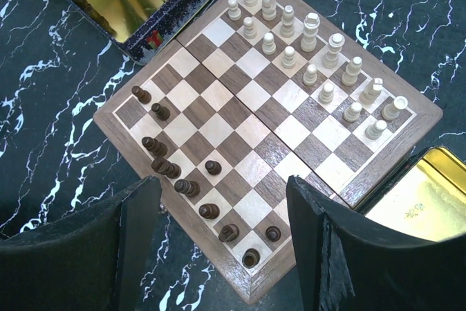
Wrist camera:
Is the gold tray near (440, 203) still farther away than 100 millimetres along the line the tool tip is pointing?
No
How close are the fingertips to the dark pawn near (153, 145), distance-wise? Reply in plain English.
The distance from the fingertips to the dark pawn near (153, 145) is 187 millimetres.
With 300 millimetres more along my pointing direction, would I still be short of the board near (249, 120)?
No
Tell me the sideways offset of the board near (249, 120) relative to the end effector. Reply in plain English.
I need to move sideways to line up with the board near (249, 120), and the move is 24 millimetres right.
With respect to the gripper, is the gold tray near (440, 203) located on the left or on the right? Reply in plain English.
Aligning the TCP with the gold tray near (440, 203) requires a shift to the right.
